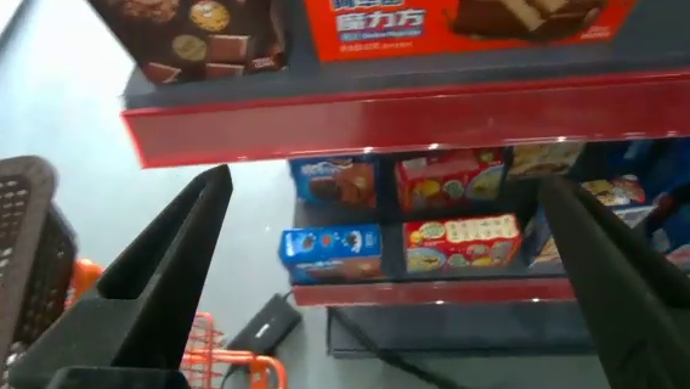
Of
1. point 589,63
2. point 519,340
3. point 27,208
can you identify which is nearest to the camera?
point 589,63

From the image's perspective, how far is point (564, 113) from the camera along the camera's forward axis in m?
0.239

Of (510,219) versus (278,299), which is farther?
(278,299)

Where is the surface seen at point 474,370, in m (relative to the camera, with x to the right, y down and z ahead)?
(0.305, 0.414, 0.919)

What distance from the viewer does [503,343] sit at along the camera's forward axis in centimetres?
90.3

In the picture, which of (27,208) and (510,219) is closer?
(27,208)

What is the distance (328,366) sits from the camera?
3.171ft

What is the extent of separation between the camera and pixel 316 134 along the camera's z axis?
0.256 m

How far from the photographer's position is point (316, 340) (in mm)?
998

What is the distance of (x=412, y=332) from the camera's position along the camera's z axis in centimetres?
93.3

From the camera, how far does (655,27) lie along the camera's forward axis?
0.782 ft

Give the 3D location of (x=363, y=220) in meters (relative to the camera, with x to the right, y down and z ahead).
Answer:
(0.030, 0.042, 0.624)

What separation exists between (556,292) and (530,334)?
408 millimetres

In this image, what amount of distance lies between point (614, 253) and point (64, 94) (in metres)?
1.763

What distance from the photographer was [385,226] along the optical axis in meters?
0.618

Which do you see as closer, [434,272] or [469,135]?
[469,135]

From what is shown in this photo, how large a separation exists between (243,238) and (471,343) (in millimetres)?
662

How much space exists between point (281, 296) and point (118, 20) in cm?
88.2

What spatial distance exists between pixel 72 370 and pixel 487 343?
0.976m

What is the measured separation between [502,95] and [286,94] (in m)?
0.130

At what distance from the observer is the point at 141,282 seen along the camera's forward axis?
8.7 cm

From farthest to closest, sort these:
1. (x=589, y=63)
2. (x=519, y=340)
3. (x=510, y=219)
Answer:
(x=519, y=340)
(x=510, y=219)
(x=589, y=63)

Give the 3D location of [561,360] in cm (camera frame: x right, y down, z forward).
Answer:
(50.8, 38.8, 90.7)
